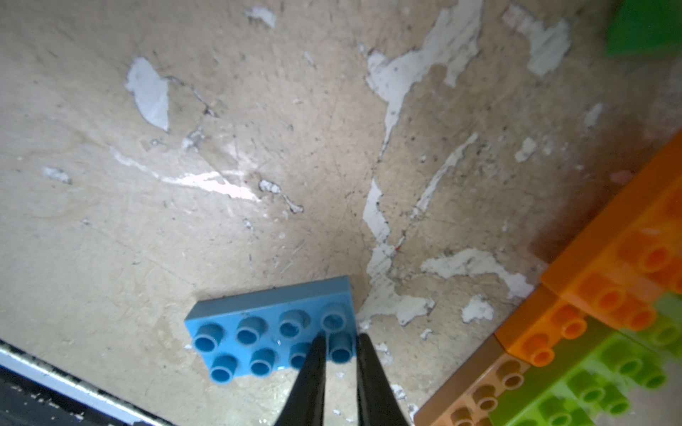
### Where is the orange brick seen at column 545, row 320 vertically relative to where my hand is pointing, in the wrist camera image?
9 millimetres up

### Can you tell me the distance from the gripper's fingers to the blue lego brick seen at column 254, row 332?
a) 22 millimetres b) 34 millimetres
b) 34 millimetres

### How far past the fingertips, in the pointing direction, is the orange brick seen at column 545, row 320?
6 millimetres

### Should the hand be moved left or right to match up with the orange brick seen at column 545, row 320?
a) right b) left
a) right

